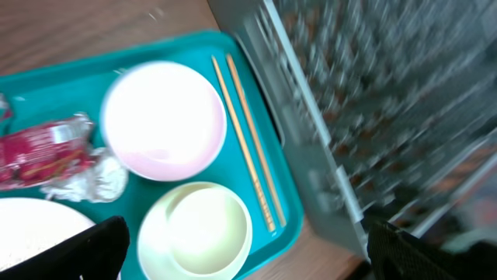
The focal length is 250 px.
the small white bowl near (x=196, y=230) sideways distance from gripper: Left: 5.7 cm
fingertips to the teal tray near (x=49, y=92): Left: 20.5 cm, then up: 0.3 cm, then forward: 18.1 cm
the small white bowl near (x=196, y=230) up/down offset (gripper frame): Down: 13.6 cm
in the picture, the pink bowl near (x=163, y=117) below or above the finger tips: Above
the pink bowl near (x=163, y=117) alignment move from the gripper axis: Left: 9.4 cm, then down: 2.7 cm
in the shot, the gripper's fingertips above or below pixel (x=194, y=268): Above
